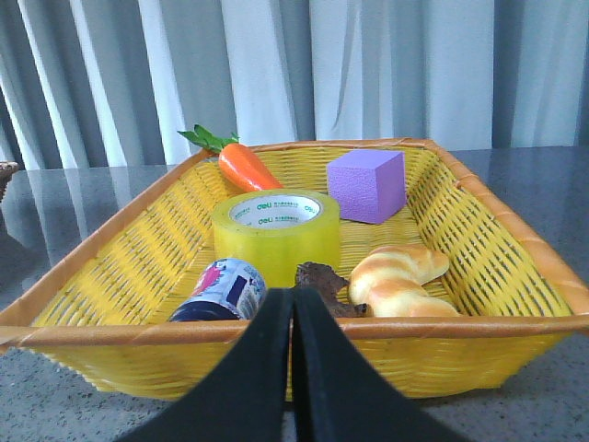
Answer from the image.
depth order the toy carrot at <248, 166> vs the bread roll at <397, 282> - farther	toy carrot
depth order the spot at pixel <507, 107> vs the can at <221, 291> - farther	spot at pixel <507, 107>
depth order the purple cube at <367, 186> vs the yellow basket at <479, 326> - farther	purple cube
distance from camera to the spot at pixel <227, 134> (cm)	80.8
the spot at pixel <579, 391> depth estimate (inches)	9.8
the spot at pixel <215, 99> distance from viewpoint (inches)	30.9
